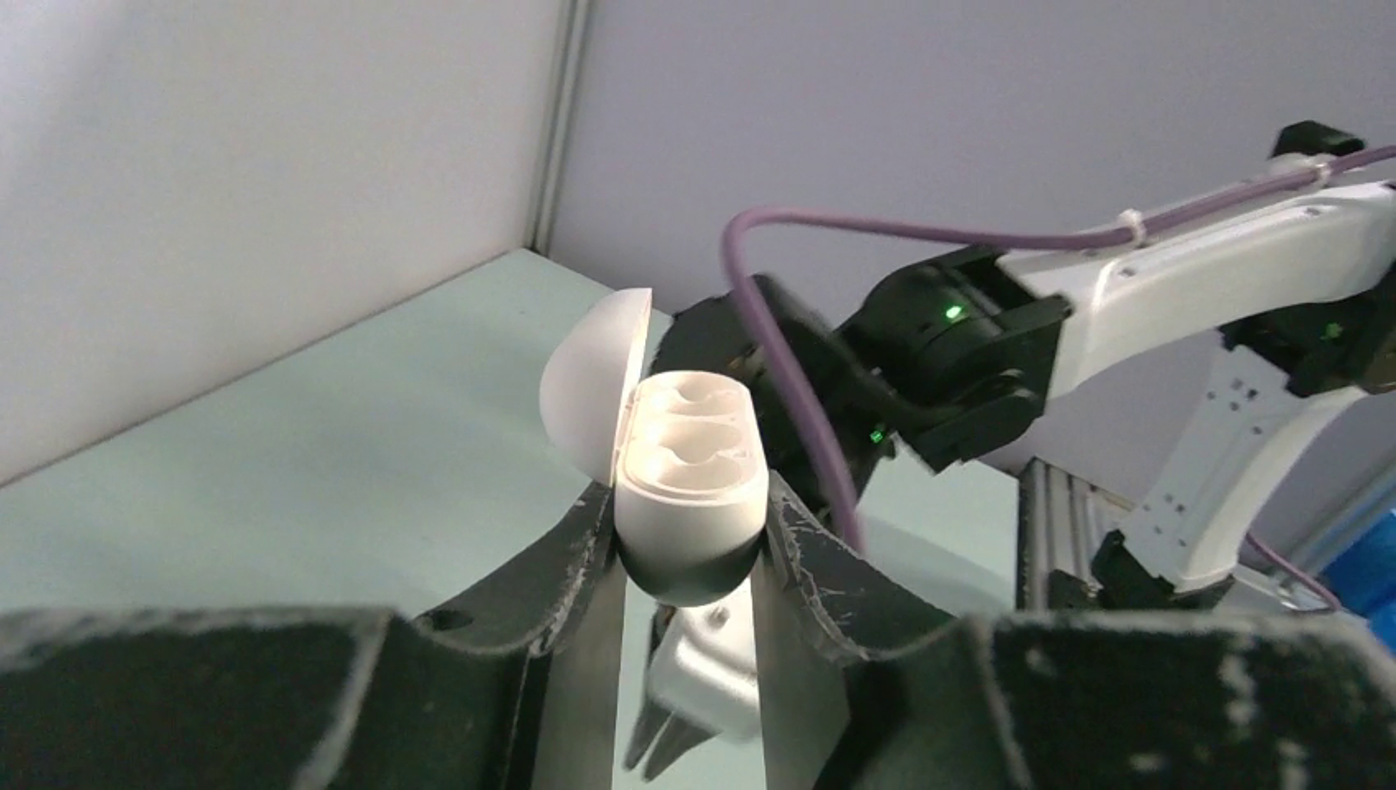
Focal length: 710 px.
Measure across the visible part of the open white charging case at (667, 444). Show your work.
Actual size ~ 3.0 cm
Edge pixels: (602, 483), (750, 396)
Size in pixels = sqrt((750 - 602)**2 + (483 - 396)**2) = 172 px
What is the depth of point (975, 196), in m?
0.790
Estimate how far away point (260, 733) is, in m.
0.030
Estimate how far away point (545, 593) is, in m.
0.083
